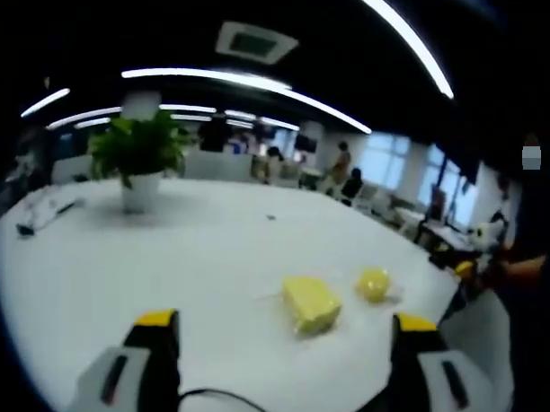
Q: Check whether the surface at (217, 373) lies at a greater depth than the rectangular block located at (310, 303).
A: No.
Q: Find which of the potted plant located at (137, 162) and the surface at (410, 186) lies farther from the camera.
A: The surface at (410, 186).
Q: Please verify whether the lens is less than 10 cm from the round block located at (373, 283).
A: No.
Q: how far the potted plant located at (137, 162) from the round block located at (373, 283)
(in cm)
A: Approximately 66.9 cm.
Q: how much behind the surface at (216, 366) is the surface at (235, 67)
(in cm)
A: Approximately 282.3 cm.
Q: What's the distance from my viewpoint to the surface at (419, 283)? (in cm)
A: Approximately 40.7 cm.
